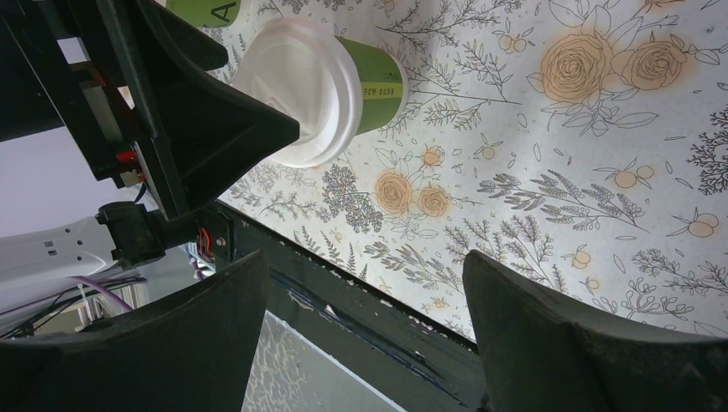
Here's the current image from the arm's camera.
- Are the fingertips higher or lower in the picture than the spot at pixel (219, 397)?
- higher
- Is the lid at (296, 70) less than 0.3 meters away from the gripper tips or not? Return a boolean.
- true
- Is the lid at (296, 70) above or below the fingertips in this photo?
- above
